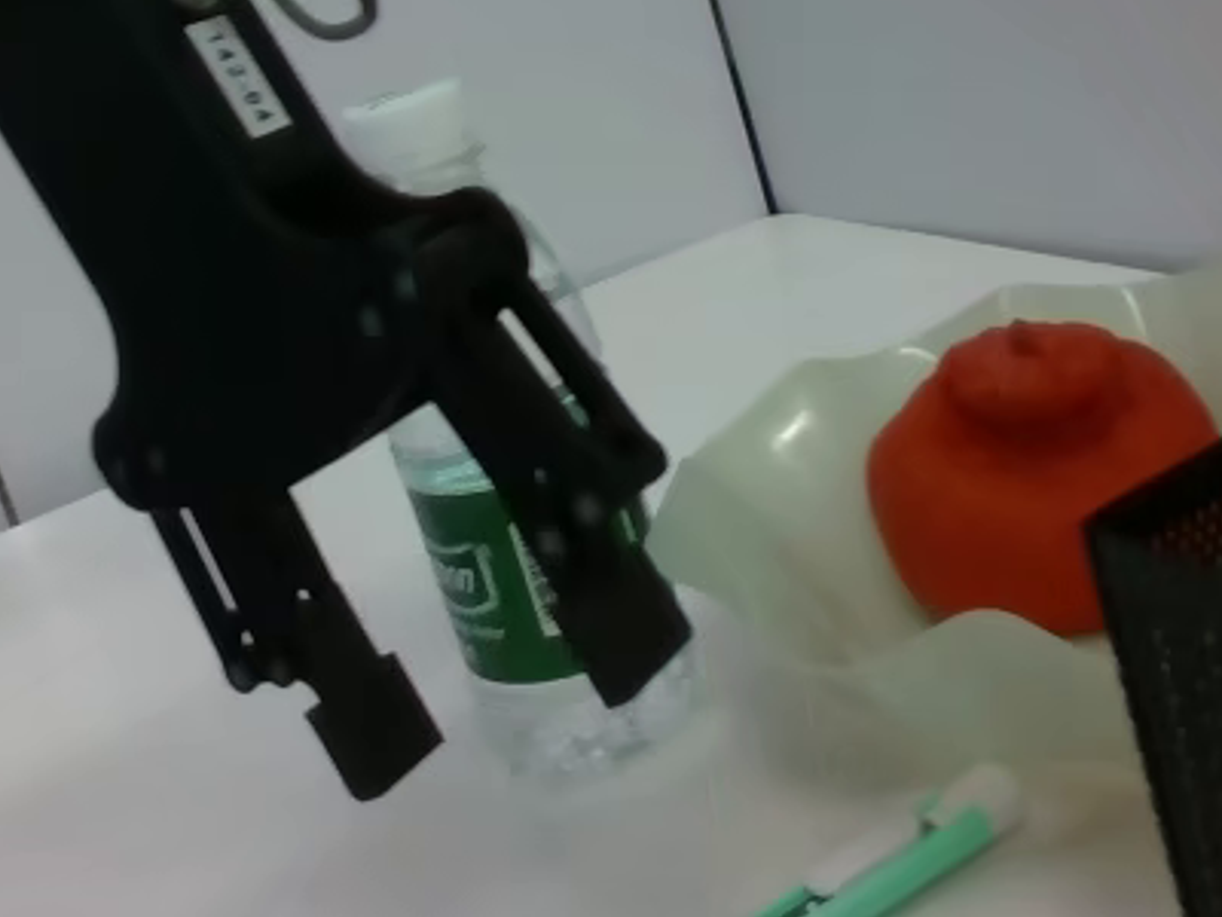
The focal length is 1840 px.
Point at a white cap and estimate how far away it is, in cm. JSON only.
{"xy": [398, 136], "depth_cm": 45.0}
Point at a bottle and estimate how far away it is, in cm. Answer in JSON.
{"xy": [548, 722], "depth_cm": 47.1}
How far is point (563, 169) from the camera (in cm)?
91.7
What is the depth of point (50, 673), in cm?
64.7
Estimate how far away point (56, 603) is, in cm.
71.4
